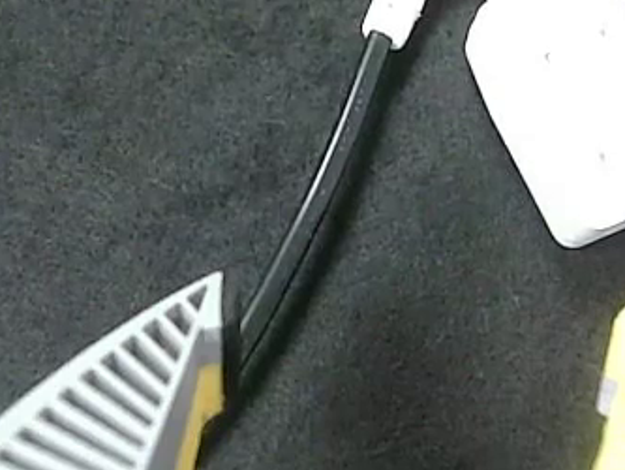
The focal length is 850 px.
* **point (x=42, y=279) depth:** 0.171 m
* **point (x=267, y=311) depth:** 0.158 m
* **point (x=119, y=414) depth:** 0.098 m
